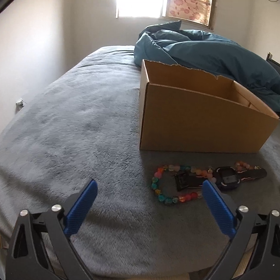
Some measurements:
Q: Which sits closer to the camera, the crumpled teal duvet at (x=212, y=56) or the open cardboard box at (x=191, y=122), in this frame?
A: open cardboard box
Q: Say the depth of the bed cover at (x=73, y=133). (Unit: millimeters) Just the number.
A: 229
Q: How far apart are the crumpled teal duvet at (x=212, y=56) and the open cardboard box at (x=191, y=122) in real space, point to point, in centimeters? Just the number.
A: 50.9
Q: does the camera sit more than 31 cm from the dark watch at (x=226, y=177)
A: no
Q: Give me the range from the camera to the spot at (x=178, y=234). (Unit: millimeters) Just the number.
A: 121
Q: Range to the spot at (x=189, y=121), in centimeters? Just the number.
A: 17.3
